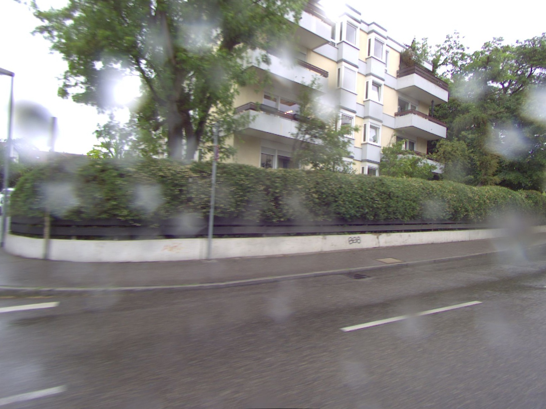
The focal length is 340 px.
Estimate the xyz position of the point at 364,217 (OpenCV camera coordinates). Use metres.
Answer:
(3.06, 0.42, 11.14)

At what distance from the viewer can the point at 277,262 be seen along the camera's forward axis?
9.10 m

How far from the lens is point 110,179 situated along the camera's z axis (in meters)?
7.51

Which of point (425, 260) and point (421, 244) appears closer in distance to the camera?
point (425, 260)

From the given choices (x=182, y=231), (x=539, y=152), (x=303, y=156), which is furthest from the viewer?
(x=539, y=152)

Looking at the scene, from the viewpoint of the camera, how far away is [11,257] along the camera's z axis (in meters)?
7.88

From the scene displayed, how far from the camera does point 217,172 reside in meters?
8.41

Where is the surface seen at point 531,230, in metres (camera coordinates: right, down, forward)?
(16.74, 1.65, 21.15)

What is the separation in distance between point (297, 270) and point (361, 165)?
13977 mm

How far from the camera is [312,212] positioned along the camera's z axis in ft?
32.3

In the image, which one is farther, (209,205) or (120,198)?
(209,205)

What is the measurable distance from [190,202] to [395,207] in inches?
288

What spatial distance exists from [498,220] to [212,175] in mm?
16969

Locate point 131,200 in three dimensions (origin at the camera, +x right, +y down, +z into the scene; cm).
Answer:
(-314, -8, 756)

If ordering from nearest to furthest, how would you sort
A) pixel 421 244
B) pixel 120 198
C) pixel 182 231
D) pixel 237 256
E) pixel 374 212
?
pixel 120 198 < pixel 182 231 < pixel 237 256 < pixel 374 212 < pixel 421 244

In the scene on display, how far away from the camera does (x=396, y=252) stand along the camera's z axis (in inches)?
411

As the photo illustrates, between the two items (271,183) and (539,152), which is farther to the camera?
(539,152)

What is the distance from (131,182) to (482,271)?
8708 millimetres

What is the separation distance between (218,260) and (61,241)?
139 inches

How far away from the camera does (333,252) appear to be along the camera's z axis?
395 inches

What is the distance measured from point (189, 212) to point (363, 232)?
19.6 feet

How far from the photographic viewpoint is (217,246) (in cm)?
839

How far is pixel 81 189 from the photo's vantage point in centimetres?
780
